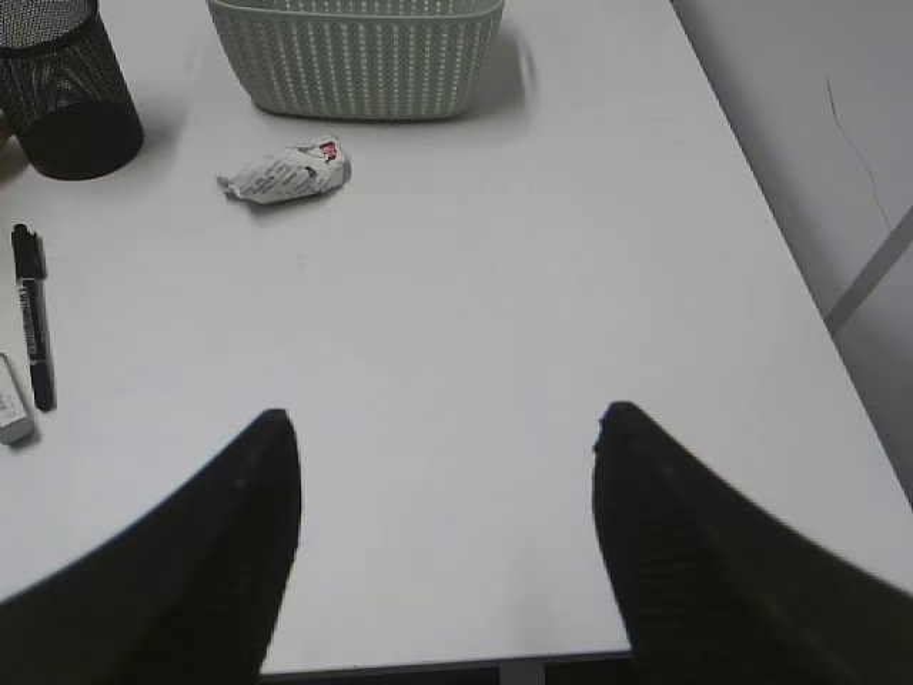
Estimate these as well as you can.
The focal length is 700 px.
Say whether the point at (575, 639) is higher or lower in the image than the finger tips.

lower

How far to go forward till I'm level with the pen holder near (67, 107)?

35.4 centimeters

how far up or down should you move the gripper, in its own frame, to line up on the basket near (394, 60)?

3.5 centimeters up

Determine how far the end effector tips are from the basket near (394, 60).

39.8 centimeters

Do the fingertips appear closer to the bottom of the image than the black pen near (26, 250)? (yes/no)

yes

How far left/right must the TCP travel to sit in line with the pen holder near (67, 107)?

22.9 centimeters left

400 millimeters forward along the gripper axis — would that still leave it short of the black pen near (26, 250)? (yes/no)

no

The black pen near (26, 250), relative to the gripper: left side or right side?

left

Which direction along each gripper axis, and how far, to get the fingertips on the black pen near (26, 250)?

24.6 centimeters left, 6.4 centimeters down, 30.4 centimeters forward

